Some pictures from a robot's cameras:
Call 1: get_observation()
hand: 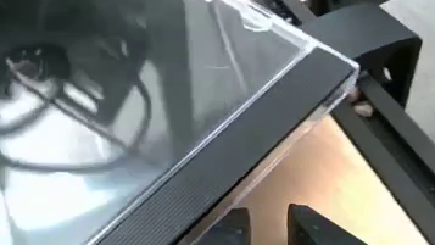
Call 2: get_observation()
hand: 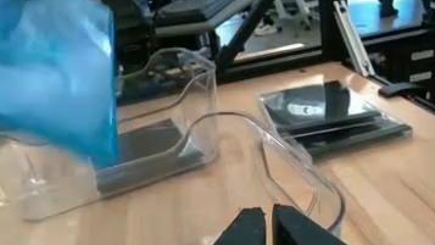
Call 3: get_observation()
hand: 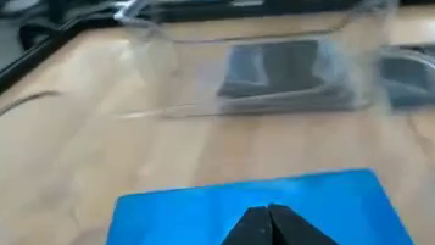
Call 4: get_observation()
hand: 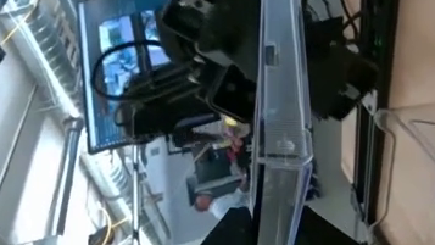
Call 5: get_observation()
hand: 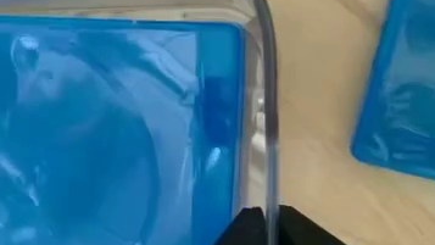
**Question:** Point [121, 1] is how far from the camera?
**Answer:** 19.1 cm

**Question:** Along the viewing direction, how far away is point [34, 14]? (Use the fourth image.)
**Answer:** 346.6 cm

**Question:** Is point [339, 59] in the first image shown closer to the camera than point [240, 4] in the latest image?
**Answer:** Yes

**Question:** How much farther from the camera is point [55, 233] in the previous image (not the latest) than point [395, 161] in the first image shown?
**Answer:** 287.2 cm

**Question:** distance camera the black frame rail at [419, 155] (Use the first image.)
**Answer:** 11.2 cm

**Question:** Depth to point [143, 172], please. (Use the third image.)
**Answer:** 33.8 cm

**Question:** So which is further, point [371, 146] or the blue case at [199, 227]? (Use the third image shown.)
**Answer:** Point [371, 146]

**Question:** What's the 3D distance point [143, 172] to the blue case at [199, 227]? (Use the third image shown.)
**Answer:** 9.2 cm

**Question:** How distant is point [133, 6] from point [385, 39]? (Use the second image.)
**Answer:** 46.4 cm

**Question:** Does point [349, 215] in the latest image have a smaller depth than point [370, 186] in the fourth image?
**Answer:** Yes

